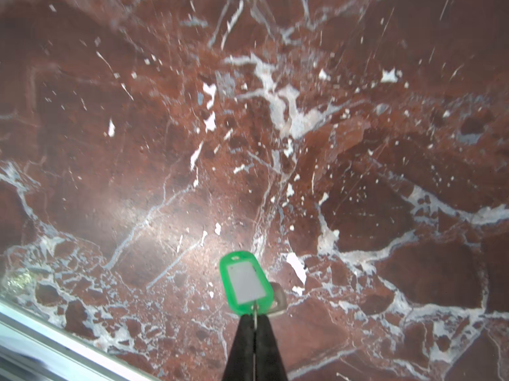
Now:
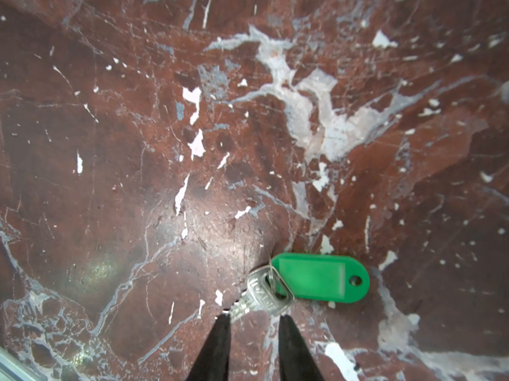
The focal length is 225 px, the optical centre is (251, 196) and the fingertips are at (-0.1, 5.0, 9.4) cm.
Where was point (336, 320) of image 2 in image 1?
[294, 237]
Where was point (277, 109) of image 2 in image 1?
[265, 105]
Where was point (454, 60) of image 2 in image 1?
[356, 91]
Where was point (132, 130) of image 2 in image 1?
[162, 107]
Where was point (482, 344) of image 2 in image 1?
[369, 244]
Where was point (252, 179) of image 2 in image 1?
[246, 147]
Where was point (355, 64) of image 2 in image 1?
[309, 85]
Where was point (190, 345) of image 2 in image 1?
[192, 267]
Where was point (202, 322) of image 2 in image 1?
[204, 248]
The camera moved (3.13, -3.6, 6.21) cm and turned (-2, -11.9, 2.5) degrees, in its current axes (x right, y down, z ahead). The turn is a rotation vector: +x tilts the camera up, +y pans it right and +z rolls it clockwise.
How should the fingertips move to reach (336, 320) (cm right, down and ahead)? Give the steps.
Same point in image 1: (294, 237)
Lens distortion: small
Without the rotation = (294, 237) rotated by (2, 11.9, -2.5) degrees = (347, 228)
Parallax in y = 228 - 320 = -92 px
Pixels from centre = 228 - 196 = 32 px
Depth = (focal length * move down - pixels from centre * move ahead) / parallax = (225 * (-3.6) - 32 * 6.21) / (-92) = (-810 - 198.72) / (-92) = -1008.72 / (-92) = 11.0 cm
Right of the camera ~ 4.2 cm
Down from the camera ~ 5.7 cm
Offset = (right, down, depth) - fingertips = (4.2, 5.7, 11.0) - (-0.1, 5.0, 9.4) = (4.3, 0.7, 1.6) cm
Between the fingers? maybe
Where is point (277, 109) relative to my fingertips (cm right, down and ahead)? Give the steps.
Same point in image 1: (265, 105)
Lens distortion: small
Without the rotation = (265, 105) rotated by (2, 11.9, -2.5) degrees = (309, 91)
Parallax in x = 309 - 277 = 32 px
Pixels from centre = 309 - 251 = 58 px
Depth = (focal length * move right - pixels from centre * move ahead) / parallax = (225 * 3.13 - 58 * 6.21) / 32 = (704.25 - 360.18) / 32 = 344.07 / 32 = 10.8 cm
Right of the camera ~ 1.2 cm
Down from the camera ~ -4.0 cm
Offset = (right, down, depth) - fingertips = (1.2, -4.0, 10.8) - (-0.1, 5.0, 9.4) = (1.3, -9.0, 1.4) cm
Between the fingers? no
